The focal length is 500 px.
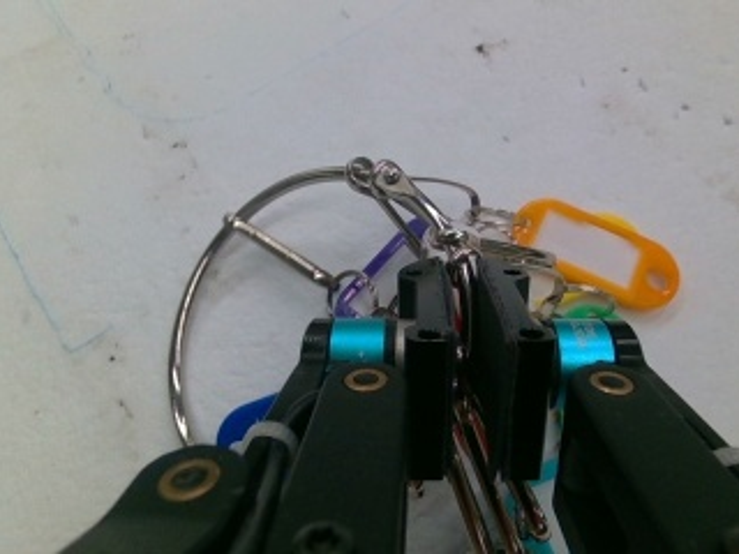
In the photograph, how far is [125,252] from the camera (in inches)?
6.45

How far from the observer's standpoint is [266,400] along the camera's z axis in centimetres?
13.4

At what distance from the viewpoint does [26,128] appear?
0.635 feet

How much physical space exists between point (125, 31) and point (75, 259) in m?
0.107

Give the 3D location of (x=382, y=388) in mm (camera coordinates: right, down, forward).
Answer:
(2, 16, 70)

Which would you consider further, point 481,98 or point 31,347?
point 481,98

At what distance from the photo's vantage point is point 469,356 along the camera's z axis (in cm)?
9.7

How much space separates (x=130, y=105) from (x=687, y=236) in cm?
19.7

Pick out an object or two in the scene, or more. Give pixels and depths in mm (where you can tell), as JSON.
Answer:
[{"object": "orange tag", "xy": [601, 248], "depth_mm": 143}, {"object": "large steel ring", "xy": [225, 271]}]

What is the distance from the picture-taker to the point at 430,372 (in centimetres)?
8.0

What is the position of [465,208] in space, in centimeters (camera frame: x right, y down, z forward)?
(3.0, -2.1, 15.5)

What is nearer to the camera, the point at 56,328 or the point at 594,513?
the point at 594,513

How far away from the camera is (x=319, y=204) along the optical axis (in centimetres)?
16.3

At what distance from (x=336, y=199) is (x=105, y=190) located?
79 mm

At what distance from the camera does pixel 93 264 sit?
0.163m

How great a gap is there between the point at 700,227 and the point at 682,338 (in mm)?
38

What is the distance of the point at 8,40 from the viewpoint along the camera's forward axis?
218 mm
